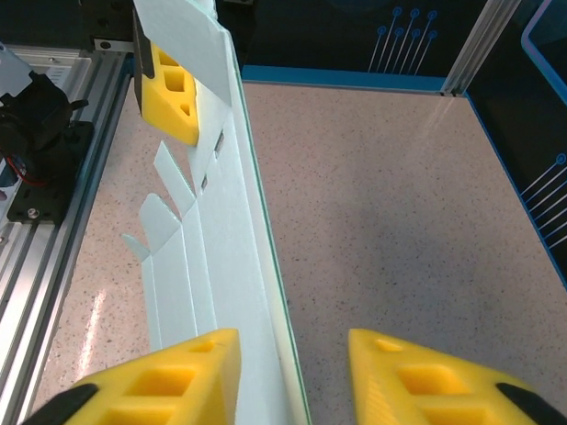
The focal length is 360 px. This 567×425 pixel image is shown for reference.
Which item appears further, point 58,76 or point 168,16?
point 58,76

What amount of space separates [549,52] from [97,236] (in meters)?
0.775

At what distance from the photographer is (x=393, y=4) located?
68.6 cm

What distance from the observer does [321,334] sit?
0.455 m

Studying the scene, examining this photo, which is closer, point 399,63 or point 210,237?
point 210,237

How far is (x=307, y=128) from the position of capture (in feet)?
2.192

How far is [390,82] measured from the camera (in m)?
0.798

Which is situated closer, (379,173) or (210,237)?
(210,237)

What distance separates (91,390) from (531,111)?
0.768m

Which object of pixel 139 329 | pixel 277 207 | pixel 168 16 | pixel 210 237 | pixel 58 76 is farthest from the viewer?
pixel 58 76

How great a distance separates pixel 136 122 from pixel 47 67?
235 mm

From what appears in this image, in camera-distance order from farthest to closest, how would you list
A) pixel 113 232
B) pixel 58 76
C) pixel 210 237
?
pixel 58 76, pixel 113 232, pixel 210 237

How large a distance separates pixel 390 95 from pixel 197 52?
71.6 centimetres

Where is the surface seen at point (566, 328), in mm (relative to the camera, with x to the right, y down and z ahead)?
(397, 163, 494)

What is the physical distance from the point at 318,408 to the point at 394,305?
168mm

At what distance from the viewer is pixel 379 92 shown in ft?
2.475

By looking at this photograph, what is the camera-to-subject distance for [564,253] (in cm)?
55.8

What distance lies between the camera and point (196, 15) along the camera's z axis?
10.2 cm

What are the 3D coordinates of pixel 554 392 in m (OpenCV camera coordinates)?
(0.341, 0.226, 0.443)

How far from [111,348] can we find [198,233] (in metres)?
0.296

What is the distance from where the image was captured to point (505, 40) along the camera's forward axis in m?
0.697

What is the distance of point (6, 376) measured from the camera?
0.392 metres

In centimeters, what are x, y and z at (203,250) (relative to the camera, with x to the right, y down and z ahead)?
(-4.5, 2.1, 20.3)
